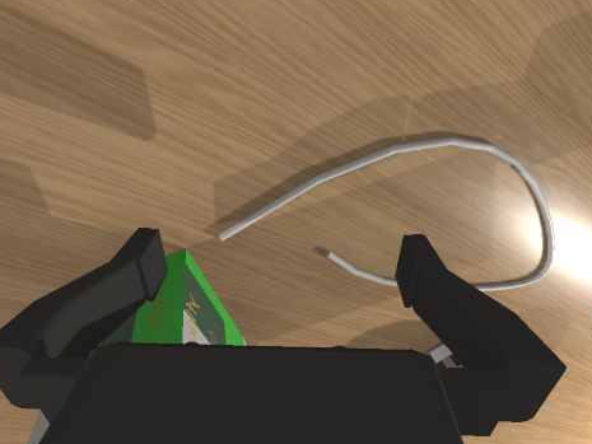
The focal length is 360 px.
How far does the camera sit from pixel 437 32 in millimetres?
149

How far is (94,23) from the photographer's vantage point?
121mm

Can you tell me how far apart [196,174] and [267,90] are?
4.8 cm

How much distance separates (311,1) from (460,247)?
0.539 feet

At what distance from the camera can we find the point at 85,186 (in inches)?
5.85

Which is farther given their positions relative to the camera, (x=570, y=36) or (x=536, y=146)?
(x=536, y=146)

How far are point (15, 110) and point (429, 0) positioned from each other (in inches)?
6.43

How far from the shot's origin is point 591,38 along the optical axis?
168 mm

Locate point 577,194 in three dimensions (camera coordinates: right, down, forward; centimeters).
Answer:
(17.5, -1.7, 22.2)

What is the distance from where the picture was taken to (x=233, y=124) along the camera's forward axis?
149 mm

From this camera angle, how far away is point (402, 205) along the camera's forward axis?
194 millimetres

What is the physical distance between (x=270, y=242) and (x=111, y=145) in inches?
3.36

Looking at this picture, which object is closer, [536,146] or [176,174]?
[176,174]

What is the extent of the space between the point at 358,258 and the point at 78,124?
0.496 ft

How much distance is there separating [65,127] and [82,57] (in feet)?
0.090

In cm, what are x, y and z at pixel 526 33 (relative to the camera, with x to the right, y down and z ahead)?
(10.4, -8.5, 15.9)

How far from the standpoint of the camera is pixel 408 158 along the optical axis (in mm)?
179

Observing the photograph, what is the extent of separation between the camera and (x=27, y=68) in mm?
123

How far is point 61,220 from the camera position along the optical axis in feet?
0.505

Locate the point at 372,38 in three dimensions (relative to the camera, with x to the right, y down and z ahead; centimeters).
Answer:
(3.1, -7.5, 14.5)
